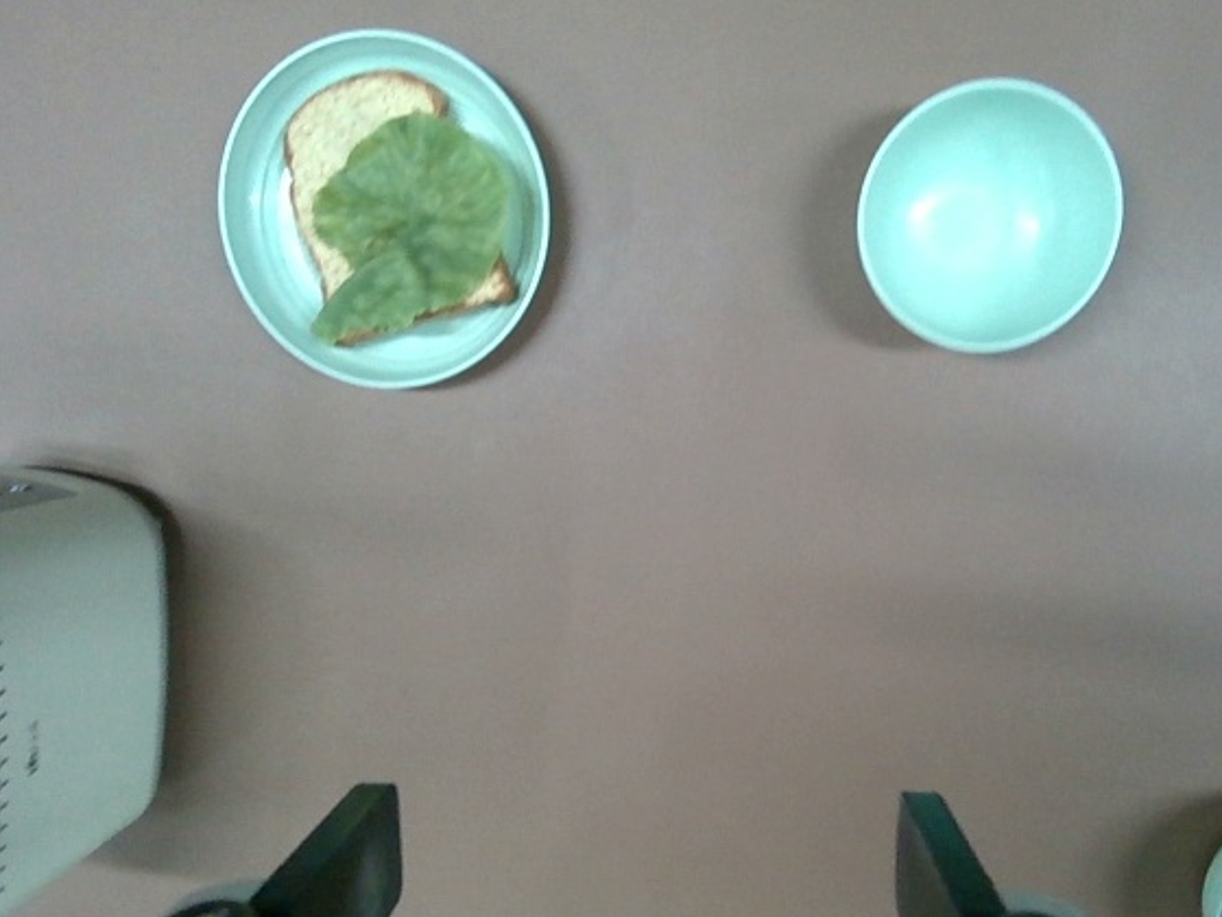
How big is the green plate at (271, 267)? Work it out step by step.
True span: about 19.9 cm
Edges: (384, 31), (384, 387)
Span in the image = 387 - 31 = 356 px
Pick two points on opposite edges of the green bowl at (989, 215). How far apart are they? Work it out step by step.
True span: about 13.6 cm
Edges: (899, 124), (1081, 306)
Span in the image = sqrt((1081 - 899)^2 + (306 - 124)^2) = 257 px
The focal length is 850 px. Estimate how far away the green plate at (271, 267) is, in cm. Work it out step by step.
Depth = focal length * true span / span in the image = 850 * 19.9 / 356 = 47.5 cm
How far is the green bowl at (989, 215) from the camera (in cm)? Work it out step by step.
Depth = focal length * true span / span in the image = 850 * 13.6 / 257 = 45.0 cm
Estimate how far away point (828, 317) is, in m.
0.504
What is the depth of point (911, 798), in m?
0.147
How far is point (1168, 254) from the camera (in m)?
0.481
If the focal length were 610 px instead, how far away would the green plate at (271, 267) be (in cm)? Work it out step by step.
Depth = focal length * true span / span in the image = 610 * 19.9 / 356 = 34.1 cm
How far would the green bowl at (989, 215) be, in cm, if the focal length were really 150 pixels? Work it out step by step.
Depth = focal length * true span / span in the image = 150 * 13.6 / 257 = 7.9 cm
